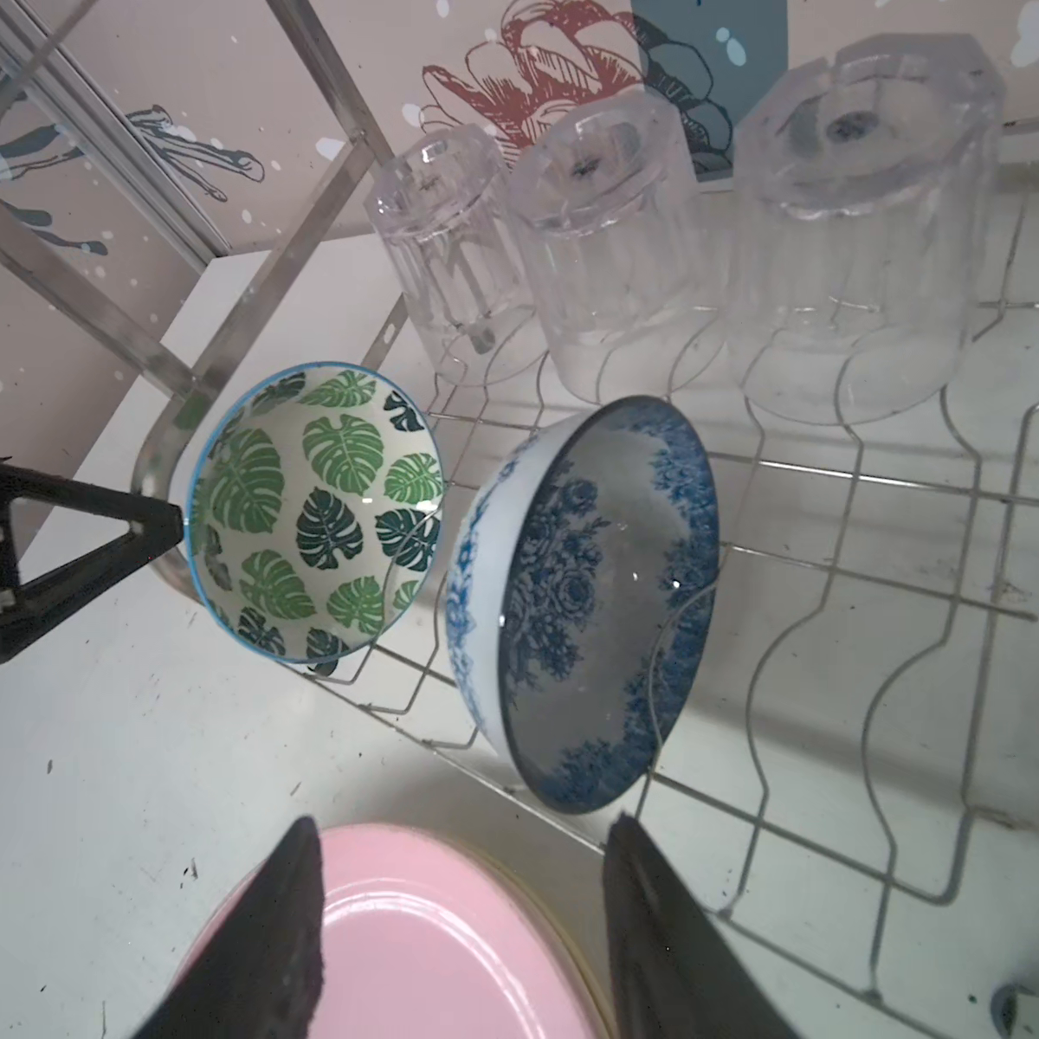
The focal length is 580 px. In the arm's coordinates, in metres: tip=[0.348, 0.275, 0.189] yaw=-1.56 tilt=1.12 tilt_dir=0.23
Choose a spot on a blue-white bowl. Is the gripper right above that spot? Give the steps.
Blue-white bowl: pixel (590, 594)
Spot straight below the gripper: (645, 896)
Offset right in the image ~ 0.006 m (measured in the arm's xy plane; from this camera angle, the point appears left of the landing spot)
Offset up in the image ~ 0.092 m
Image right, in the arm's axes = (cos(yaw), sin(yaw)) = (cos(-1.56), sin(-1.56)) = (0.011, -1.000)
Image up, in the arm's axes = (-sin(yaw), cos(yaw)) = (1.000, 0.011)
Move = offset right * image right + offset up * image up = 0.006 * (0.011, -1.000) + 0.092 * (1.000, 0.011) = (0.092, -0.005) m
New position = tip + move = (0.348, 0.275) + (0.092, -0.005) = (0.440, 0.270) m
Distance to move = sqrt(0.092**2 + (-0.005)**2) = 0.092 m
Lined up (within 0.02 m)? 0.092 >= 0.02, so no
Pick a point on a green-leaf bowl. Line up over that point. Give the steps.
Green-leaf bowl: pixel (319, 513)
Spot straight below the gripper: (645, 896)
Offset right in the image ~ -0.117 m
Offset up in the image ~ 0.151 m
Image right, in the arm's axes = (cos(yaw), sin(yaw)) = (cos(-1.56), sin(-1.56)) = (0.011, -1.000)
Image up, in the arm's axes = (-sin(yaw), cos(yaw)) = (1.000, 0.011)
Move = offset right * image right + offset up * image up = -0.117 * (0.011, -1.000) + 0.151 * (1.000, 0.011) = (0.150, 0.119) m
New position = tip + move = (0.348, 0.275) + (0.150, 0.119) = (0.498, 0.394) m
Distance to move = sqrt(0.150**2 + 0.119**2) = 0.191 m
Already lined up (within 0.02 m)? 0.191 >= 0.02, so no
